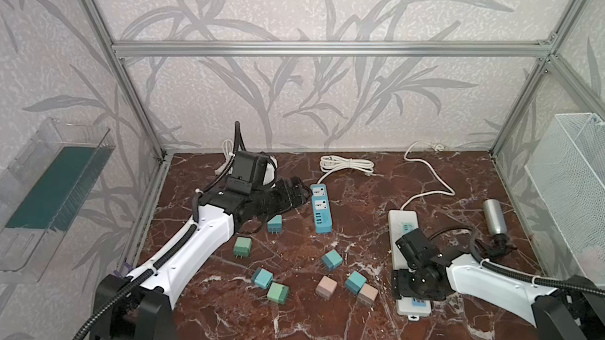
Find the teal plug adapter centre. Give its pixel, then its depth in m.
(332, 259), 0.959 m
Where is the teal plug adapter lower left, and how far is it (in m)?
(263, 277), 0.925 m
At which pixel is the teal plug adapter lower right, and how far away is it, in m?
(356, 281), 0.918 m
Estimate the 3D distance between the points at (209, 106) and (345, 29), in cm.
49.4
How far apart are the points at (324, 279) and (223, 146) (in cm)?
61.1
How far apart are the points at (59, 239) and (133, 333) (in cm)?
32.6
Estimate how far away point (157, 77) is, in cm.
106.4
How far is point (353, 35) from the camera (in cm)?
97.4
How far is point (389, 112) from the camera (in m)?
1.180
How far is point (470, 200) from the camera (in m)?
1.120
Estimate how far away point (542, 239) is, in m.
1.065
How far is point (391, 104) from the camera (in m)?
1.151
